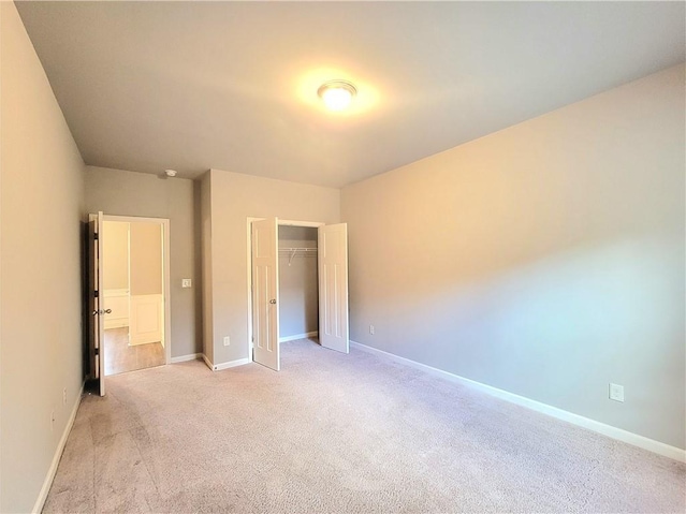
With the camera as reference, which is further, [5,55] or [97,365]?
[97,365]

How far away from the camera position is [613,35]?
1.78 m

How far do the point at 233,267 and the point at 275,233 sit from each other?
80 cm

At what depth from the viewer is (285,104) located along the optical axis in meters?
2.46

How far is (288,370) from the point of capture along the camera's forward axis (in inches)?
154

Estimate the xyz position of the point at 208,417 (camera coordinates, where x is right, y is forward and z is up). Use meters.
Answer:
(-1.19, 2.76, -1.42)

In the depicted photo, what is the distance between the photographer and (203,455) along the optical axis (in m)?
2.22

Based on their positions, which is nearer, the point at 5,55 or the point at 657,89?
the point at 5,55

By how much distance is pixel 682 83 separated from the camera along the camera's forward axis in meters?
2.08

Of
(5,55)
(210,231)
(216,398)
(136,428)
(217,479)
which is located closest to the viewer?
(5,55)

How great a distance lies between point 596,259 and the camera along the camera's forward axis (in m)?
2.46

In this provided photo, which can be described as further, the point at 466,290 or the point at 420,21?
the point at 466,290

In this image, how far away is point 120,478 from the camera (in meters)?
2.00

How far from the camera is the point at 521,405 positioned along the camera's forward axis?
115 inches

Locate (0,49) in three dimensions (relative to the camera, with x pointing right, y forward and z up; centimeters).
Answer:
(-147, 134, 89)

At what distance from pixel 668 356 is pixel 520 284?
3.46 ft

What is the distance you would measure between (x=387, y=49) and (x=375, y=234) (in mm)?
2845

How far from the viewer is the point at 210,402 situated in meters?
3.06

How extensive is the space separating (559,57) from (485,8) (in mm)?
752

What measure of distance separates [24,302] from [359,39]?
2.27m

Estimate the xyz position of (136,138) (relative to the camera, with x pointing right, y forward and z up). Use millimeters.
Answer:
(-2003, 3027, 1148)

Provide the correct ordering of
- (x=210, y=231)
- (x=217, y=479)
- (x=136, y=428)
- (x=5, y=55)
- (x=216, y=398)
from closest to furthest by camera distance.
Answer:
(x=5, y=55) → (x=217, y=479) → (x=136, y=428) → (x=216, y=398) → (x=210, y=231)

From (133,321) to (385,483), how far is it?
17.5ft
